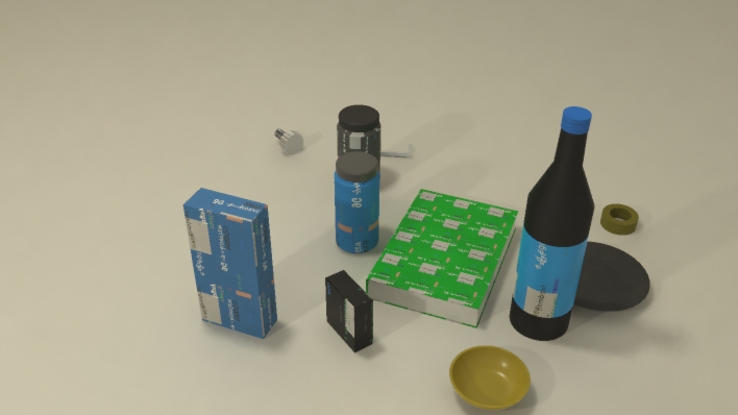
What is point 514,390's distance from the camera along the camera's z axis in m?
0.88

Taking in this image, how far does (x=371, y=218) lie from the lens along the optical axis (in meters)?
1.05

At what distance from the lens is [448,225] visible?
3.547 ft

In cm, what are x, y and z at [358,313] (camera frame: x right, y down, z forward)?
(-1.3, 12.3, 89.5)

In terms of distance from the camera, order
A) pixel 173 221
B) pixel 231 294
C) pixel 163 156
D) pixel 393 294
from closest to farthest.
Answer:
pixel 231 294
pixel 393 294
pixel 173 221
pixel 163 156

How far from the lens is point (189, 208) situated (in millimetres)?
868

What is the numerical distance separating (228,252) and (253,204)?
6.5cm

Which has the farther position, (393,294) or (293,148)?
(293,148)

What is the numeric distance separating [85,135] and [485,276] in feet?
2.47

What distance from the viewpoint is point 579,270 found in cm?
89.7

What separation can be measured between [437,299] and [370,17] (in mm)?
983

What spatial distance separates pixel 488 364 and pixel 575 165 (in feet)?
0.85

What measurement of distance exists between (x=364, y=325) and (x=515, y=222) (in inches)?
12.75

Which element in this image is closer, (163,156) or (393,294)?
(393,294)

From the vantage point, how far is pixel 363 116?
1.14 meters

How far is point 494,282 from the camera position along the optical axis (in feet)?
3.39

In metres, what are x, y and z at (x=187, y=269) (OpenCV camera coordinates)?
(-0.246, 0.084, 1.054)

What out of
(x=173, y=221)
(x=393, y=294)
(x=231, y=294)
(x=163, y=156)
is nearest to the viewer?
(x=231, y=294)

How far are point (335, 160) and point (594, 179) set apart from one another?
0.43 metres

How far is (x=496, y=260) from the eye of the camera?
1.02m

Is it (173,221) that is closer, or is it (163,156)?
(173,221)

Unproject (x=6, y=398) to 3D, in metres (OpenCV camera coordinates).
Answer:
(-0.403, 0.213, 0.876)

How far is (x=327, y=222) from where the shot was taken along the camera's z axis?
3.742ft
